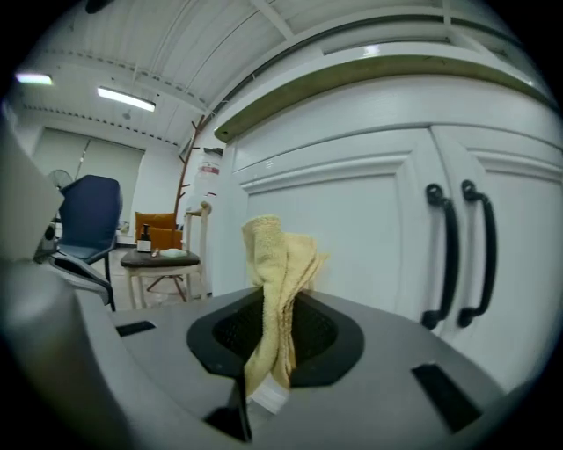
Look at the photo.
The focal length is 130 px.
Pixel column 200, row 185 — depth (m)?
1.067 m
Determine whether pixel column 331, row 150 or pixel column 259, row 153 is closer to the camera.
pixel column 331, row 150
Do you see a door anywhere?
yep
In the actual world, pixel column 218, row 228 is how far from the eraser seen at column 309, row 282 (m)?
no eraser in this image
